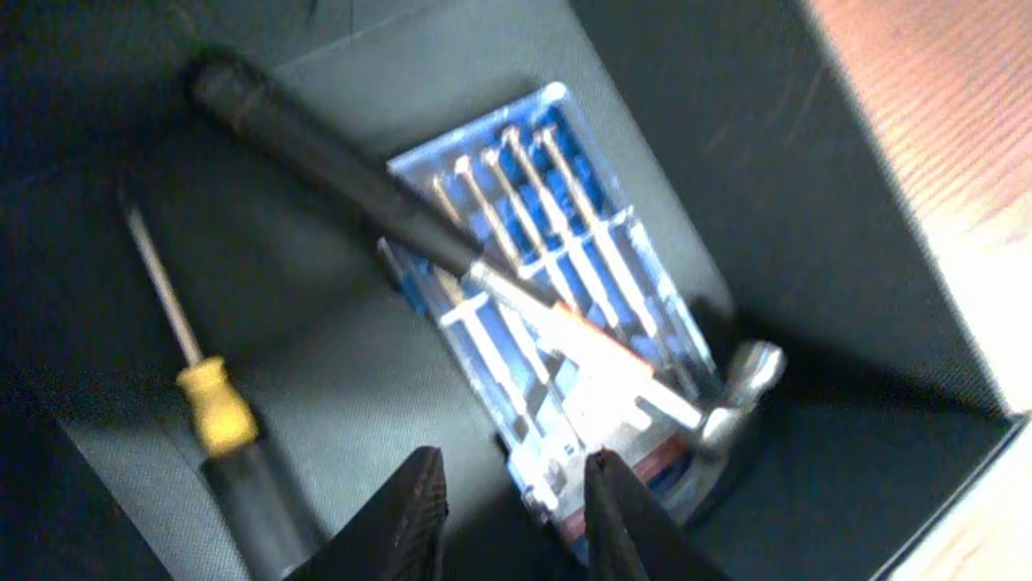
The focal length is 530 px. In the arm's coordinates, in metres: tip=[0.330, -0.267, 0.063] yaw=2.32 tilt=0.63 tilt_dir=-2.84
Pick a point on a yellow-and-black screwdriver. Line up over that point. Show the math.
Yellow-and-black screwdriver: pixel (274, 530)
Where the gripper would land: (447, 423)
Offset right in the picture ≈ -0.047 m
Offset up in the picture ≈ -0.025 m
Picture right, in the arm's axes = (cos(yaw), sin(yaw)) = (cos(2.32), sin(2.32)) = (-0.681, 0.732)
Picture up, in the arm's axes = (-sin(yaw), cos(yaw)) = (-0.732, -0.681)
Move = offset right * picture right + offset up * picture up = -0.047 * (-0.681, 0.732) + (-0.025) * (-0.732, -0.681) = (0.050, -0.017) m
Target = tip + move = (0.330, -0.267) + (0.050, -0.017) = (0.380, -0.284) m
Distance to move = sqrt(0.050^2 + (-0.017)^2) = 0.053 m
Lined up to begin with (within 0.02 m)? 0.053 >= 0.02, so no
